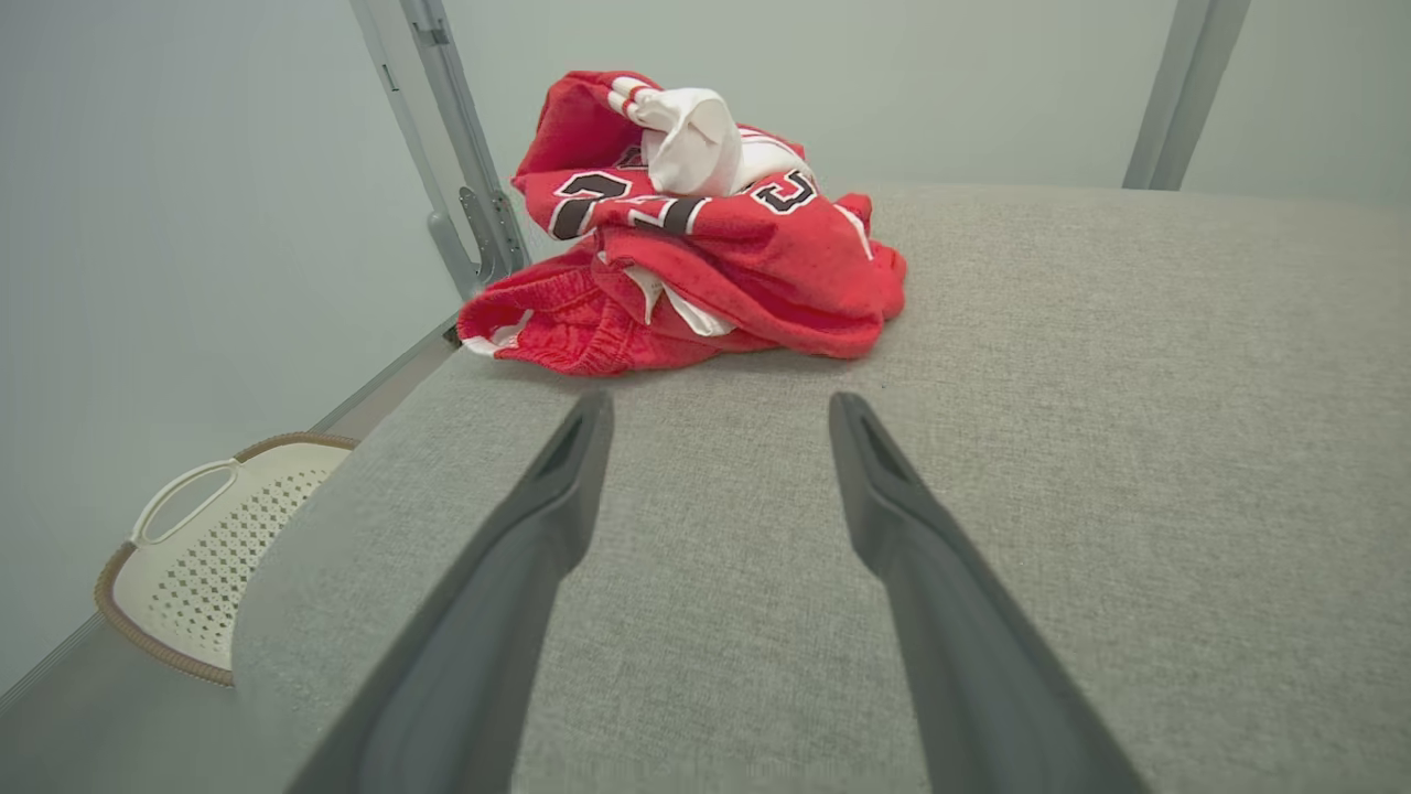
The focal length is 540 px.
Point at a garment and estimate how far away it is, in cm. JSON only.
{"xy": [695, 233], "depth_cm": 23.6}
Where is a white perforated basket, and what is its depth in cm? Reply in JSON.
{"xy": [204, 546], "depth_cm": 54.6}
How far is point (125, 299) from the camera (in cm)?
54.3
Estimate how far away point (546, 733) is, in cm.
17.2
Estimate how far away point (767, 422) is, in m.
0.241
